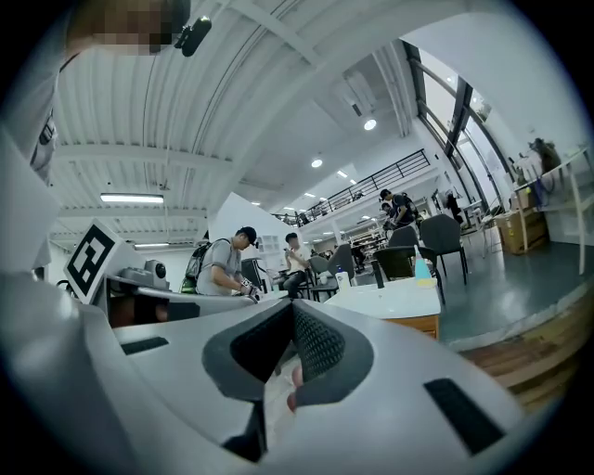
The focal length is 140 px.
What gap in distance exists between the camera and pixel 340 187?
6.871m

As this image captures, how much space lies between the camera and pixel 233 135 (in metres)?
1.637

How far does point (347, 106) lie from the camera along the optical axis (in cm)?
386.2

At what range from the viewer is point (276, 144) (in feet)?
17.018

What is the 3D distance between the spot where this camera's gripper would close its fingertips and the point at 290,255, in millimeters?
2122

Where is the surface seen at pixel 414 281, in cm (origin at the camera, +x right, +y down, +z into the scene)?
(66.4, 27.7, 62.1)

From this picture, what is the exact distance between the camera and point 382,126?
4768 millimetres

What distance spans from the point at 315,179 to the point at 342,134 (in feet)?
8.140

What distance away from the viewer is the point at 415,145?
13.865 ft

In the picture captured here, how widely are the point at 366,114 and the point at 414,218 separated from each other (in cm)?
484.6

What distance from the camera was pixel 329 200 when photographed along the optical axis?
699.8cm

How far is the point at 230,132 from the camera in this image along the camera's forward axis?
61.72 inches

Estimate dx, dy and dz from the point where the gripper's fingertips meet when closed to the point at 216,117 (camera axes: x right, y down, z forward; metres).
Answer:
(-0.961, -1.465, 1.187)

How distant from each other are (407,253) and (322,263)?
131.3 cm

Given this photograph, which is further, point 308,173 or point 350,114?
point 308,173

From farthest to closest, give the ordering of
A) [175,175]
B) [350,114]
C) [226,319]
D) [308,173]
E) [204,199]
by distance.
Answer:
[308,173] > [350,114] > [204,199] > [175,175] > [226,319]

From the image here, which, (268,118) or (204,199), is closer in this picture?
(268,118)

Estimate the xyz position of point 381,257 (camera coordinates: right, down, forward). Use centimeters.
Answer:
(70.6, 20.7, 103.1)

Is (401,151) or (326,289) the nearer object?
(326,289)

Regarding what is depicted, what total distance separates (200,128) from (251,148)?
29.07 inches

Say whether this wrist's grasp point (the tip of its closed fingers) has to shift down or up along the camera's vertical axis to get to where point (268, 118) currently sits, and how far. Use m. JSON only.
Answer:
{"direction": "up", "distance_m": 1.397}

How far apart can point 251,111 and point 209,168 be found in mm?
1057

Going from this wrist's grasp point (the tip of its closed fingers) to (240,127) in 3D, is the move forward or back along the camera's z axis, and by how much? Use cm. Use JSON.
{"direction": "forward", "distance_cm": 144.0}

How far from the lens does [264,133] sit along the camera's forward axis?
1.526 meters

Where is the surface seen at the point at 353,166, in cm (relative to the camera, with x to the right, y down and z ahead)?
(283.0, -323.8, 624.9)

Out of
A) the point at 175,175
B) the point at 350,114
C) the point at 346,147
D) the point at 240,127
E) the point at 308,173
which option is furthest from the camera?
the point at 308,173

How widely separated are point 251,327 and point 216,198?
10.453 ft
